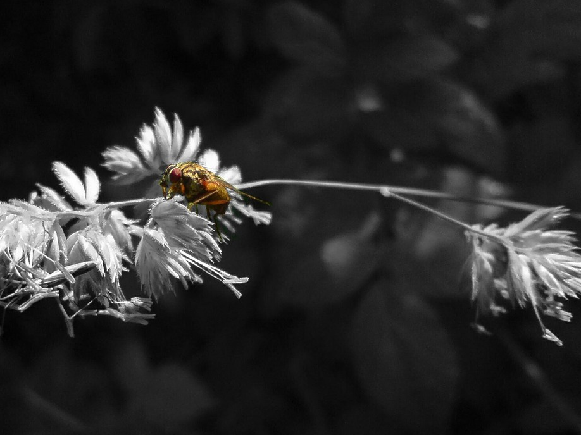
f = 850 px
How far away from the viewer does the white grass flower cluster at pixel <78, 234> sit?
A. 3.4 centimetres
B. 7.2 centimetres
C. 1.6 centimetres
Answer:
B
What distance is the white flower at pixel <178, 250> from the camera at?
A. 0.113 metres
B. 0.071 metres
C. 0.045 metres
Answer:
B
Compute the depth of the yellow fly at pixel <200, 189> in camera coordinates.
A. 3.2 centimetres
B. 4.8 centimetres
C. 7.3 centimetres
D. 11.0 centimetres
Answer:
C
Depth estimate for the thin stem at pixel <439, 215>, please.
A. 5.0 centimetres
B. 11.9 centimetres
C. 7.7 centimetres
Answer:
C
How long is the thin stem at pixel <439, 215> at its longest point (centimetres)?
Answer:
1.3 centimetres.
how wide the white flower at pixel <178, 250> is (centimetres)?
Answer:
0.8 centimetres.
